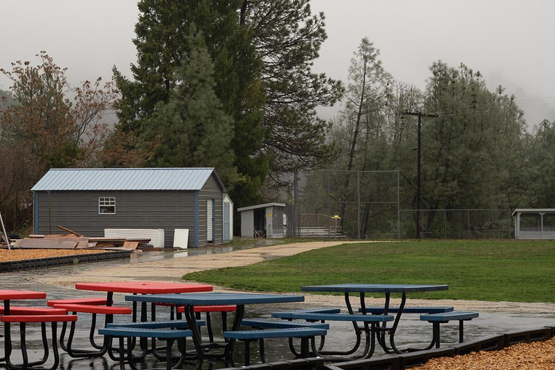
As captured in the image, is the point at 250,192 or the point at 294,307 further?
the point at 250,192

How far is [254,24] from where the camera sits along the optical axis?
57176mm

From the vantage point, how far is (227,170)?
48.3m

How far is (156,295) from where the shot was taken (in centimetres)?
799

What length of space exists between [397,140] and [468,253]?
35.8 meters

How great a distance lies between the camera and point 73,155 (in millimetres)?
43132

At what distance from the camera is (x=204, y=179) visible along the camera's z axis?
37.2m

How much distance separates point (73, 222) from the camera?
121 ft

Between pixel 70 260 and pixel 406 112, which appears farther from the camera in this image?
pixel 406 112

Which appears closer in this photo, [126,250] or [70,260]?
[70,260]

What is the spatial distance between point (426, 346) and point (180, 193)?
2839cm

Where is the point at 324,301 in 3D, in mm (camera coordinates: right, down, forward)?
(778, 1967, 13772)

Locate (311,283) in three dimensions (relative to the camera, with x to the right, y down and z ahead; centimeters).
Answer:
(66, 197, 1635)

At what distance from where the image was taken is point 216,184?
1616 inches

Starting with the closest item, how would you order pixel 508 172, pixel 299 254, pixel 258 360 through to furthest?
1. pixel 258 360
2. pixel 299 254
3. pixel 508 172

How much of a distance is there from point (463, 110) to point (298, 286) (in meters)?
46.3

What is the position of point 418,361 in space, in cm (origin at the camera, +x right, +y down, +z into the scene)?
(127, 160, 756)

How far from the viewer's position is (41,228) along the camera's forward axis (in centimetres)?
3659

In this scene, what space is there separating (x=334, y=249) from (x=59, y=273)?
1632 cm

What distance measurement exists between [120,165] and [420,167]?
19376mm

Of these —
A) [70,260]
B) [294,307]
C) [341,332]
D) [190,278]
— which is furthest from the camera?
[70,260]

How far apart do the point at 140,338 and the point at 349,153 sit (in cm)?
6064

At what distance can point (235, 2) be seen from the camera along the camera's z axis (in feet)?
174
